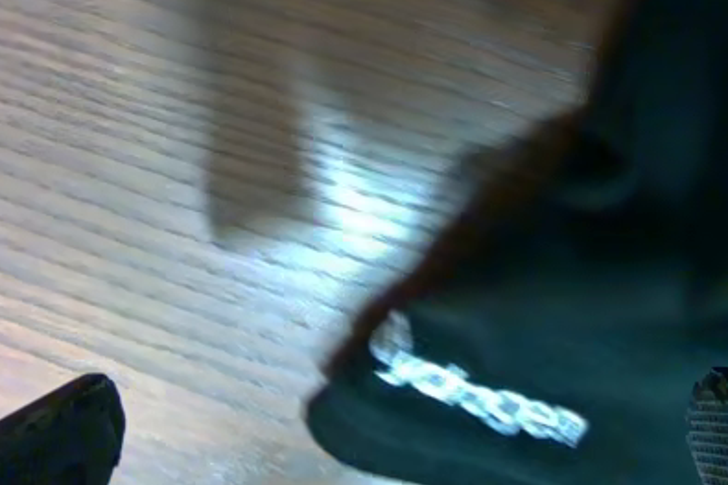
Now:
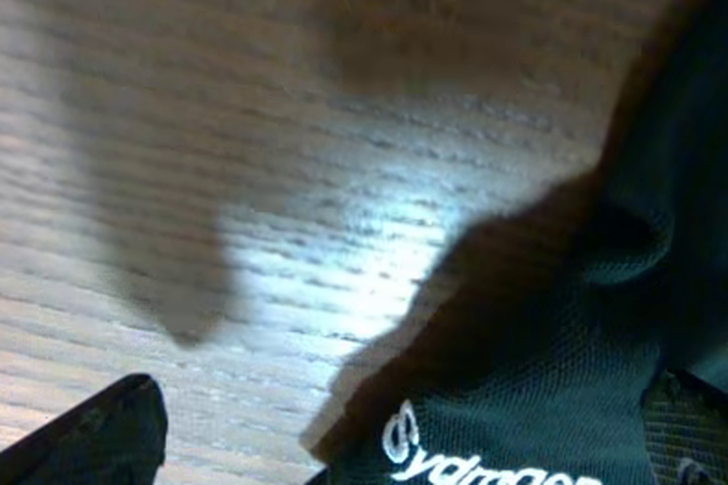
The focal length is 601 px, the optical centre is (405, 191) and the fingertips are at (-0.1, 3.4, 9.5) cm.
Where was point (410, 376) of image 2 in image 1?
[407, 296]
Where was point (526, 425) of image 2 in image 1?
[508, 343]
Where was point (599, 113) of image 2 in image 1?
[581, 54]
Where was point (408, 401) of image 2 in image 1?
[394, 308]
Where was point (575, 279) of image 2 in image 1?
[554, 204]
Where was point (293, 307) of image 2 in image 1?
[309, 224]
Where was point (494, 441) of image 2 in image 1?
[478, 356]
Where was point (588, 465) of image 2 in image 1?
[572, 397]
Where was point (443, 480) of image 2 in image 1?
[431, 390]
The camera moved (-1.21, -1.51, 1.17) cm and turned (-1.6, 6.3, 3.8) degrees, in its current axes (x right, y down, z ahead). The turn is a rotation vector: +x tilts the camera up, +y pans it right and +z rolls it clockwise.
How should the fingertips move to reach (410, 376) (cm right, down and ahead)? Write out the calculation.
Same point in image 1: (407, 296)
Lens distortion: small
Corrected for the turn = (407, 296) rotated by (1.6, -6.3, -3.8) degrees = (347, 281)
Disparity in y = 281 - 376 = -95 px
Pixels from centre = 281 - 191 = 90 px
Depth = (focal length * move down - pixels from centre * move ahead) / disparity = (601 * (-1.51) - 90 * 1.17) / (-95) = (-907.51 - 105.3) / (-95) = -1012.81 / (-95) = 10.7 cm
Right of the camera = (x - centre x) * depth / focal length = (410 - 405) * 10.7 / 601 = 0.1 cm
Down from the camera = (y - centre y) * depth / focal length = (376 - 191) * 10.7 / 601 = 3.3 cm
Offset = (right, down, depth) - fingertips = (0.1, 3.3, 10.7) - (-0.1, 3.4, 9.5) = (0.2, -0.1, 1.2) cm
If I closed now, would that point be between the fingertips? maybe
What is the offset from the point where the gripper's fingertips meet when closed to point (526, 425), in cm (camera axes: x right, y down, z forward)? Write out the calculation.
Same point in image 1: (508, 343)
Lens distortion: small
Corrected for the turn = (508, 343) rotated by (1.6, -6.3, -3.8) degrees = (450, 319)
Disparity in y = 319 - 425 = -106 px
Pixels from centre = 319 - 191 = 128 px
Depth = (focal length * move down - pixels from centre * move ahead) / disparity = (601 * (-1.51) - 128 * 1.17) / (-106) = (-907.51 - 149.76) / (-106) = -1057.27 / (-106) = 10.0 cm
Right of the camera = (x - centre x) * depth / focal length = (526 - 405) * 10.0 / 601 = 2.0 cm
Down from the camera = (y - centre y) * depth / focal length = (425 - 191) * 10.0 / 601 = 3.9 cm
Offset = (right, down, depth) - fingertips = (2.0, 3.9, 10.0) - (-0.1, 3.4, 9.5) = (2.1, 0.5, 0.5) cm
If I closed now, would that point be between the fingertips? maybe
